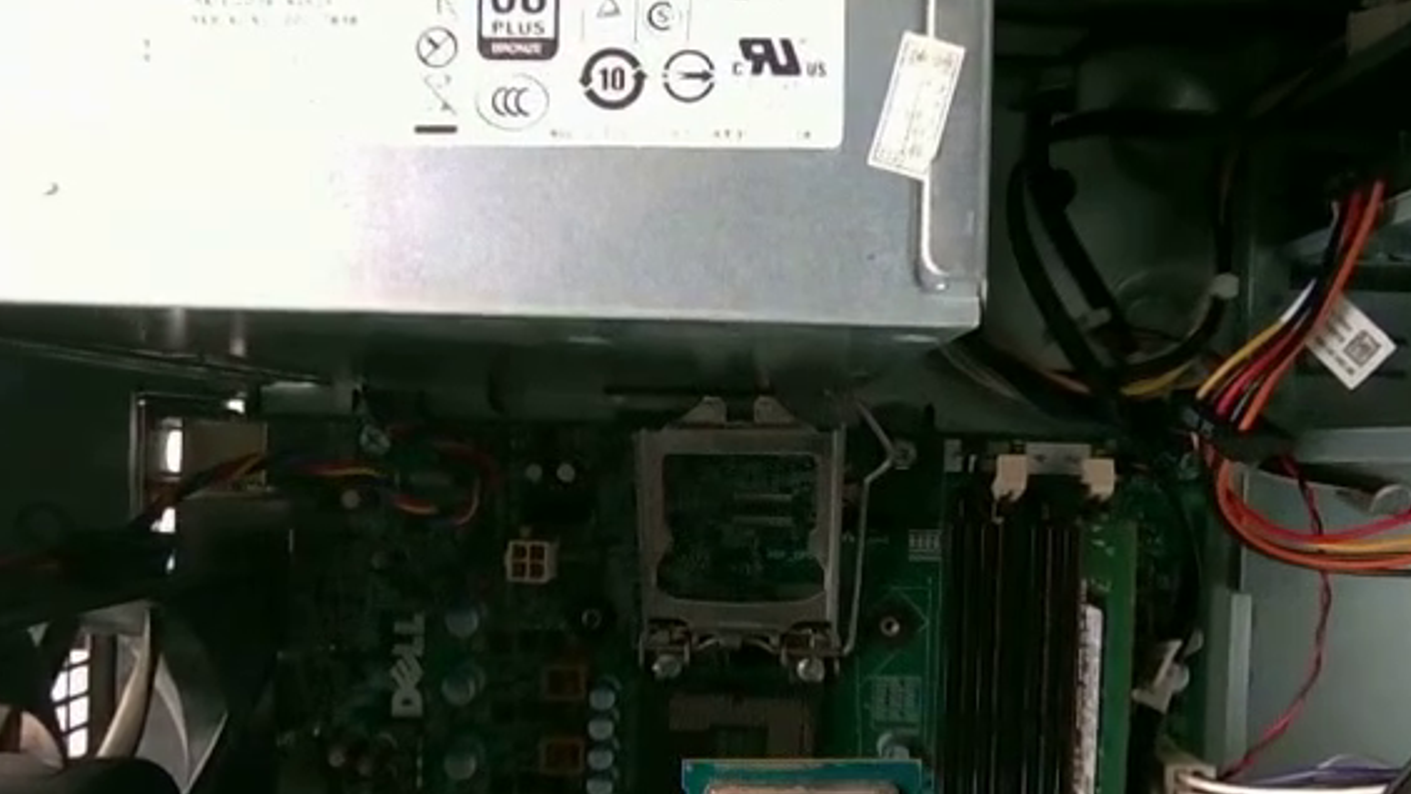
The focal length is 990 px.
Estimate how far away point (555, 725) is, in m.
0.248
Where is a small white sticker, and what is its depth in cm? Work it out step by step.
Pixel: (925, 81)
Opposite edges: (898, 174), (936, 39)
Apparent size = √((936 - 898)² + (174 - 39)²) = 140 px
Real size ≈ 1.5 cm
Distance = focal length · real size / apparent size = 990 · 1.5 / 140 = 10.6 cm
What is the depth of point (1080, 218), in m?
0.260
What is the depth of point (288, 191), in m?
0.107
